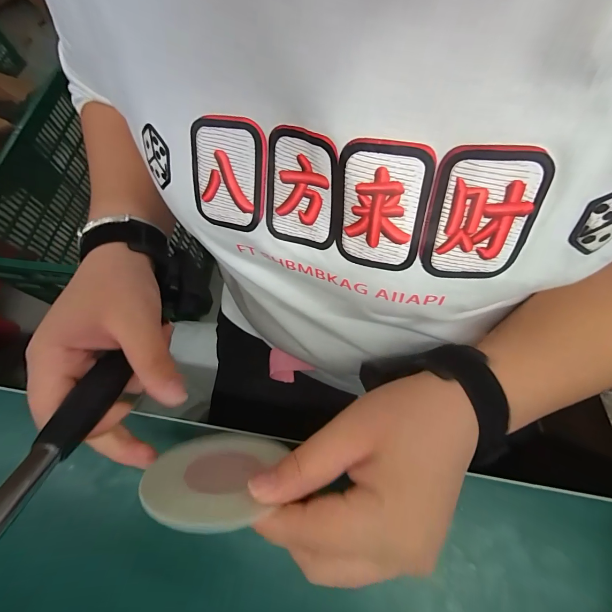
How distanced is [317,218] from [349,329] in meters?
0.110

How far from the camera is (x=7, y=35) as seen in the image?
4.785 ft

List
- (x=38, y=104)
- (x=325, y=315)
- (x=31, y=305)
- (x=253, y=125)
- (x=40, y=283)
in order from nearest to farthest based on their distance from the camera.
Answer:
(x=253, y=125) < (x=325, y=315) < (x=40, y=283) < (x=38, y=104) < (x=31, y=305)

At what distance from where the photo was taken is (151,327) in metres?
0.209

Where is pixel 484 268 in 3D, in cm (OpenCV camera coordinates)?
(8.1, -1.7, 14.7)

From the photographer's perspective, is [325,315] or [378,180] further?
[325,315]

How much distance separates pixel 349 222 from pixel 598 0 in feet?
0.334

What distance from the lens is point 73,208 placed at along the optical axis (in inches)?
41.15

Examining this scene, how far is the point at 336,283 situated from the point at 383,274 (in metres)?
0.030

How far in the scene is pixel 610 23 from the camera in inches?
3.86

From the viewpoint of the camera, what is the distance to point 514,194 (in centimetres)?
12.7

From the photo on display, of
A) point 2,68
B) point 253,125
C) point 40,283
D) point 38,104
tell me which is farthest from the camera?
point 2,68

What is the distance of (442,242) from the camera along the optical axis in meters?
0.143

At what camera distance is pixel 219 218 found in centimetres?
18.5

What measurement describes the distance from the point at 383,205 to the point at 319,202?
0.034 meters

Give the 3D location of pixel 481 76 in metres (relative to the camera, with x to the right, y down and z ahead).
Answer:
(0.062, -0.081, 0.115)

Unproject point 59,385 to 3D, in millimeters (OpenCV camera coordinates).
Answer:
(-139, 45, 183)

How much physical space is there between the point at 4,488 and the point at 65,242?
113.6cm

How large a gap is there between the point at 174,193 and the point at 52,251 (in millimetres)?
1064

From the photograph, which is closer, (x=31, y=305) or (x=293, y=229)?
(x=293, y=229)

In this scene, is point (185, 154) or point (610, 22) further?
point (185, 154)

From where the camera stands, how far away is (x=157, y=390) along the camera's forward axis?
0.200 metres

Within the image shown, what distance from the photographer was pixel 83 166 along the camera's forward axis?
3.465ft
